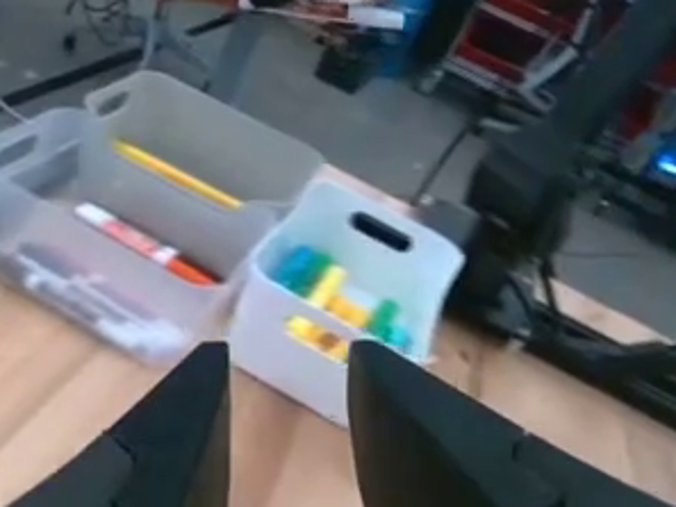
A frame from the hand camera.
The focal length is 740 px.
**Question:** Find the distance between the surface at [287, 417] and the camera.
[A] 0.230 metres
[B] 0.105 metres
[C] 0.502 metres
[D] 1.095 metres
**Answer:** [C]

**Question:** What's the range from the camera to the surface at [94, 289]?
[A] 0.472 metres
[B] 0.329 metres
[C] 0.678 metres
**Answer:** [A]

**Question:** From the camera's viewpoint, is the surface at [244, 328] closer in than the surface at [285, 176]?
[A] Yes
[B] No
**Answer:** [A]

**Question:** Work out how far the surface at [378, 133] is from the camera's viewpoint.
[A] 15.879 metres
[B] 7.507 metres
[C] 3.549 metres
**Answer:** [C]

**Question:** Find the distance between the surface at [458, 64] and the camera.
[A] 8.509 metres
[B] 4.245 metres
[C] 2.117 metres
[D] 1.056 metres
**Answer:** [B]

**Question:** Given 1.2 metres, is the surface at [588, 303] nearer the camera than that?
[A] No
[B] Yes
**Answer:** [B]

**Question:** Report the point-to-point distance between the surface at [588, 303] and the surface at [244, 328].
[A] 4.475 metres
[B] 0.484 metres
[C] 2.132 metres
[D] 1.016 metres
**Answer:** [B]

**Question:** Length of the straight line joining the surface at [378, 133] and the surface at [94, 289]?
[A] 4.619 metres
[B] 9.925 metres
[C] 6.771 metres
[D] 3.151 metres
**Answer:** [D]

